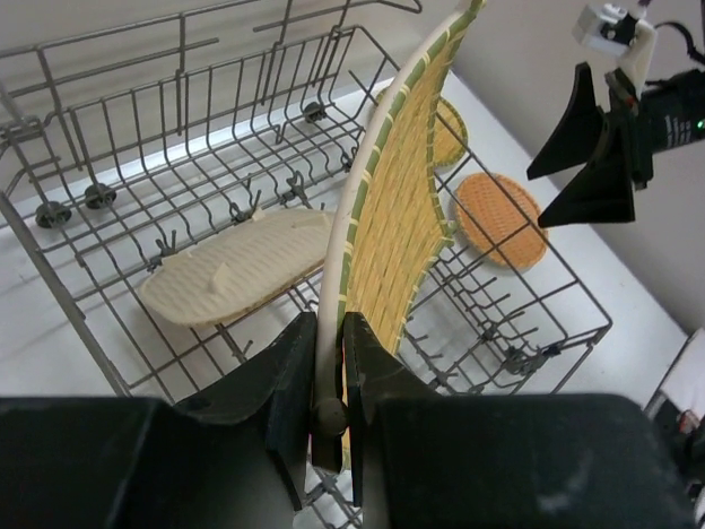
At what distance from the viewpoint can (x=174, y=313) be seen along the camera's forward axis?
0.35 metres

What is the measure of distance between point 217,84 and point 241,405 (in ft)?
1.66

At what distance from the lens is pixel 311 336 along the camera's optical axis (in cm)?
11.9

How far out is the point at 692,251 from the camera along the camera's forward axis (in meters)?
0.76

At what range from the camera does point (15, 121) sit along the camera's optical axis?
379 mm

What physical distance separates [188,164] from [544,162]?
429mm

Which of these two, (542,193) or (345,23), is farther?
(542,193)

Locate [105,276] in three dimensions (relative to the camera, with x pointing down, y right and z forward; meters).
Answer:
(0.014, -0.281, 0.499)

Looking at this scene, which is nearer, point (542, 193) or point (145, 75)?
point (145, 75)

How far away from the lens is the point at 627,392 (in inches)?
27.00

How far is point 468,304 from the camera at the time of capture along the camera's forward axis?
0.65 m

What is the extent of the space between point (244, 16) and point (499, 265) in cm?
48.4

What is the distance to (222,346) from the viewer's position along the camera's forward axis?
0.50m

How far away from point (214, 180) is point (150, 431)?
575mm

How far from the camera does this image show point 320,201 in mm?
637

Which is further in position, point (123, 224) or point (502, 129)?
point (502, 129)

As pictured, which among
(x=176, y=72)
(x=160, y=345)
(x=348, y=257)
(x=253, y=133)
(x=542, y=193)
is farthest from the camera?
(x=542, y=193)

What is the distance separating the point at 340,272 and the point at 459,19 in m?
0.13

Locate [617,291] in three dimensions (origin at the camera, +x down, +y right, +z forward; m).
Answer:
(0.047, 0.471, 0.777)

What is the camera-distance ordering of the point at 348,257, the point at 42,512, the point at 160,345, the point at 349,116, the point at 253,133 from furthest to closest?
the point at 349,116
the point at 253,133
the point at 160,345
the point at 348,257
the point at 42,512

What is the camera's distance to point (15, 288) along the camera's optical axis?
0.46m

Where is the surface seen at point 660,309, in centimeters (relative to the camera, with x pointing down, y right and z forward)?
(8.2, 56.3, 79.6)

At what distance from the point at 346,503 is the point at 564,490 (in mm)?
484
